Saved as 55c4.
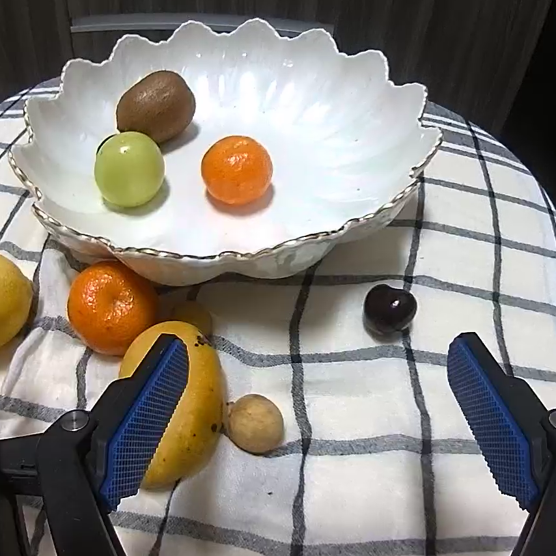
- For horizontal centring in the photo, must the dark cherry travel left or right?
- left
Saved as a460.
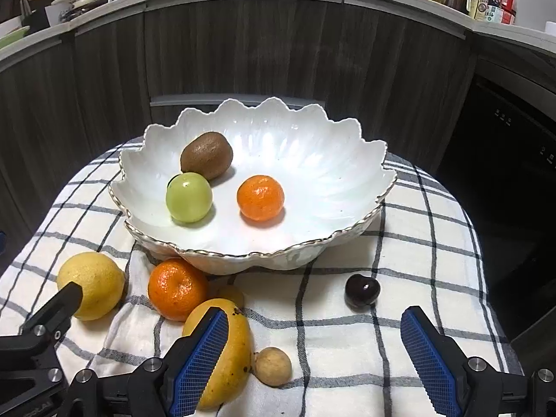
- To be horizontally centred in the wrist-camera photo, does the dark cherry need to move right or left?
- left
